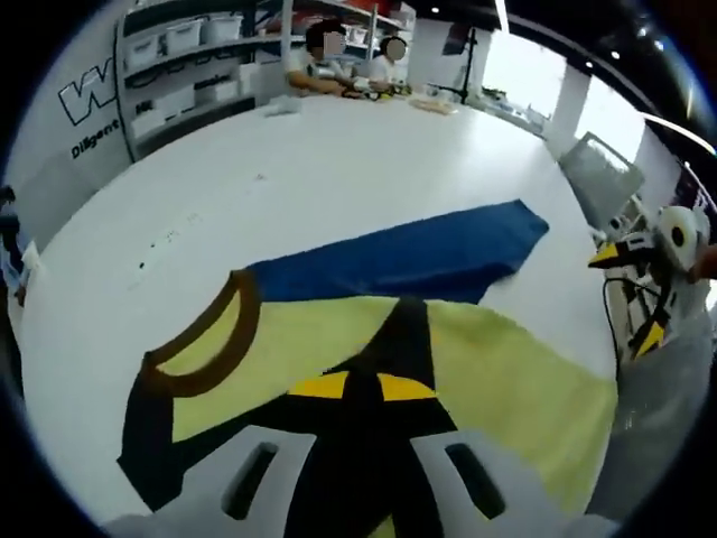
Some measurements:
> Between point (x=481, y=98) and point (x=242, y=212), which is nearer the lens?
point (x=242, y=212)
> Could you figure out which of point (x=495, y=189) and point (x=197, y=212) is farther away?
point (x=495, y=189)
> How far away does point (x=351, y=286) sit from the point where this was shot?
around 204 millimetres
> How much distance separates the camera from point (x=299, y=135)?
around 473 millimetres
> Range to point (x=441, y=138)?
around 548 millimetres
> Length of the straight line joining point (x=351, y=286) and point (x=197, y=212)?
around 247 millimetres
